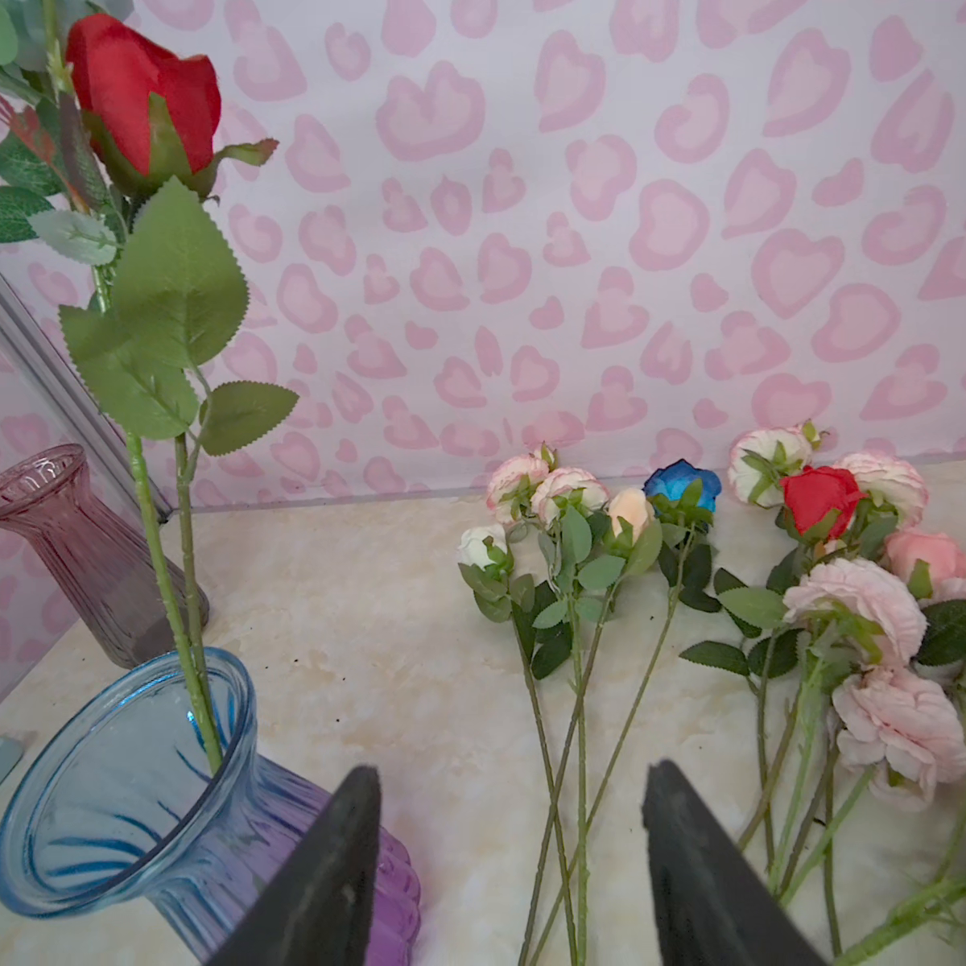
To start with the rightmost of the two items in the image, which should the arm pick up, the peach rose at column 896, row 712 or the vase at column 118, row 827? the peach rose
Suppose a straight sweep across the picture passes the peach rose at column 896, row 712 and then the vase. Does it end on the right or left side? left
